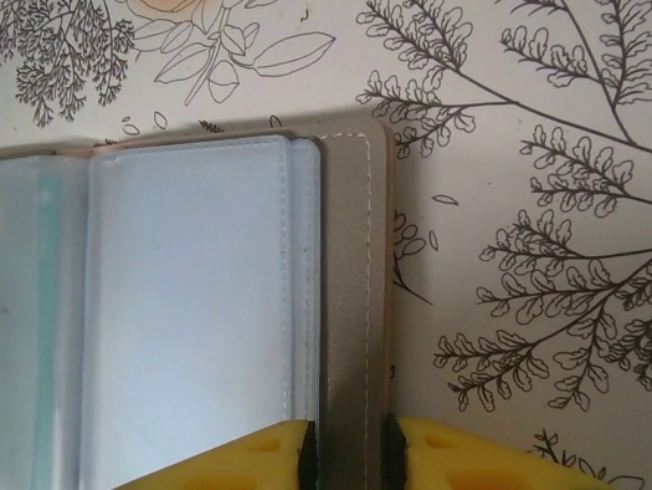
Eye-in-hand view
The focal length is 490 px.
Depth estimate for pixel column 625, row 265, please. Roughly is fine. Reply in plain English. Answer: Pixel column 625, row 265 sits about 8 centimetres away.
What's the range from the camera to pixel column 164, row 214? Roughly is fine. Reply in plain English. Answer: Maybe 11 centimetres.
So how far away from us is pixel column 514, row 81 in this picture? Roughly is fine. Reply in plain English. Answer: Looks like 9 centimetres.
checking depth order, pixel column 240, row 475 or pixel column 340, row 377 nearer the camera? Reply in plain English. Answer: I'd say pixel column 240, row 475.
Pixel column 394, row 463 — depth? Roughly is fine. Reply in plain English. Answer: It's 8 centimetres away.
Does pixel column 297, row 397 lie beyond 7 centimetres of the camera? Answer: Yes
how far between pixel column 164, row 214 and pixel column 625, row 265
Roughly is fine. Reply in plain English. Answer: Around 9 centimetres, point to point.
